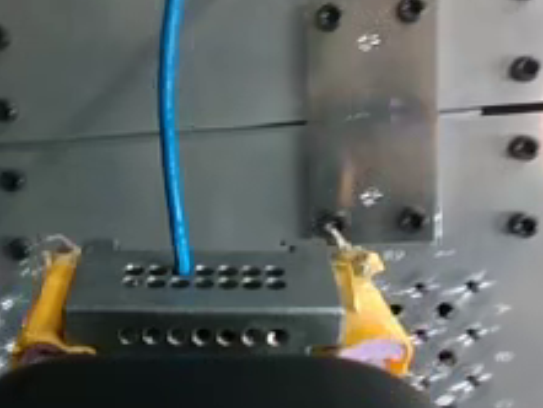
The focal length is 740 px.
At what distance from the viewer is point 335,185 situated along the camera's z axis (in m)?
0.33

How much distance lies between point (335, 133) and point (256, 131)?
35 mm

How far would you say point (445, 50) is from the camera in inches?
12.51

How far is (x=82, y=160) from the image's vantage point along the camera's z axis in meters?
0.32

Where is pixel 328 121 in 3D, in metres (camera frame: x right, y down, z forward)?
(0.024, -0.035, 0.323)

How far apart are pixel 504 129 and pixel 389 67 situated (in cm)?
5.4

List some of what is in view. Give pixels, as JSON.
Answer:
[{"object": "grey connector", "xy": [200, 296]}, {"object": "blue cable", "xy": [168, 104]}]

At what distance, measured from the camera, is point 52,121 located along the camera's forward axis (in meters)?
0.32

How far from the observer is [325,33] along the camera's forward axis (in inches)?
12.55

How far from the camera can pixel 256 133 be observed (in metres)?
0.33

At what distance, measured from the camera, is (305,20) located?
0.32 m

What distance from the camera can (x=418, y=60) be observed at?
0.32 meters

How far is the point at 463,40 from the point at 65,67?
169 mm

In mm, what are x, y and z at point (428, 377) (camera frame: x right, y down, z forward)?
(70, 78, 336)

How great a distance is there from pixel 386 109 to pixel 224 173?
0.07 m
